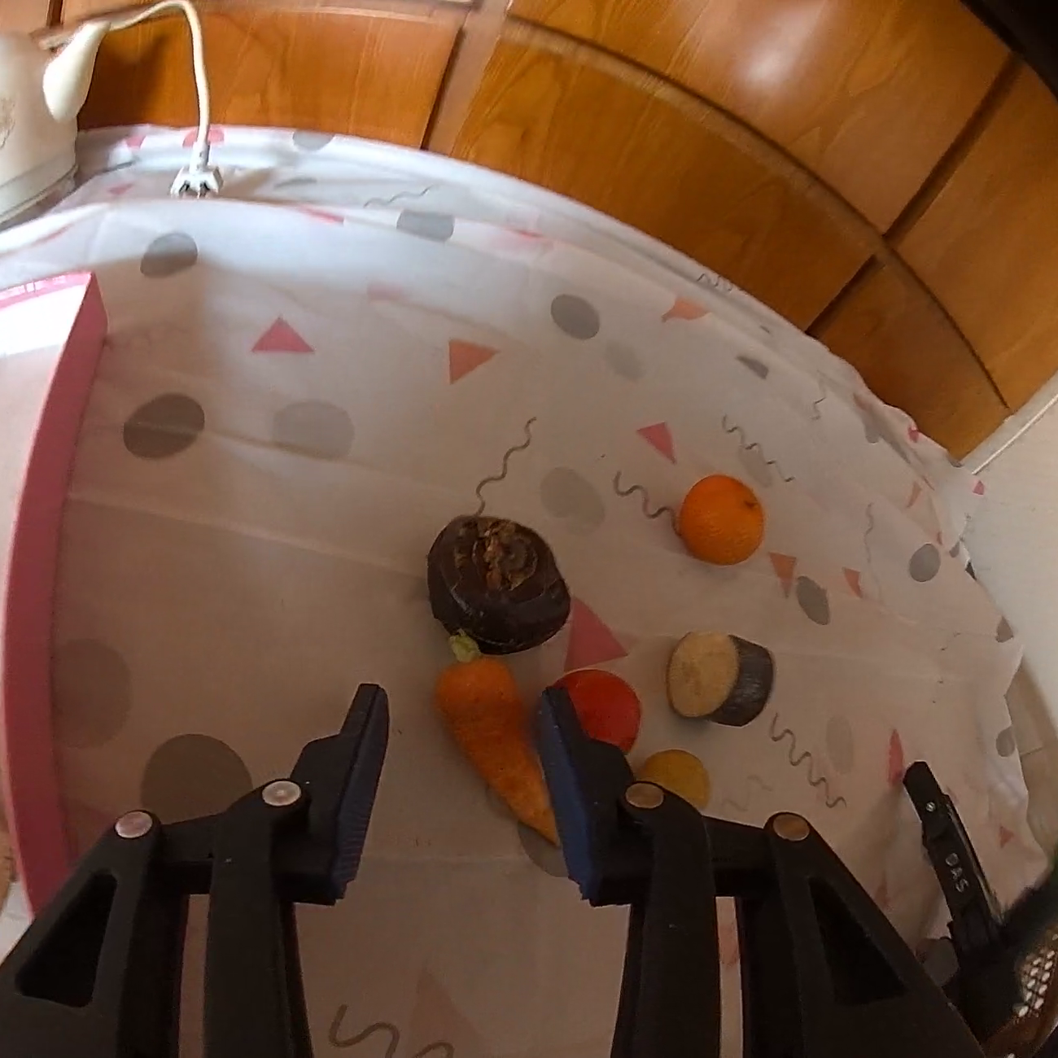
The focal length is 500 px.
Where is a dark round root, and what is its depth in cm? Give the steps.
Position in the image: (497, 584)
Opposite edges: (426, 585), (566, 585)
Span in pixels = 566 − 426 = 140 px
Actual span ≈ 4.1 cm
Depth = focal length × actual span ÷ span in pixels = 500 × 4.1 ÷ 140 = 14.6 cm
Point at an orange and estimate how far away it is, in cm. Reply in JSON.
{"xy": [722, 520], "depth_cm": 18.0}
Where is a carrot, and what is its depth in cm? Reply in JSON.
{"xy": [497, 736], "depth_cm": 12.2}
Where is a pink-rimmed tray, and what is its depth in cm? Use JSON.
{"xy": [50, 520], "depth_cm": 10.7}
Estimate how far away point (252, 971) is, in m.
0.041
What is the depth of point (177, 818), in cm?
9.8
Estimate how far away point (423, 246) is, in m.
0.218
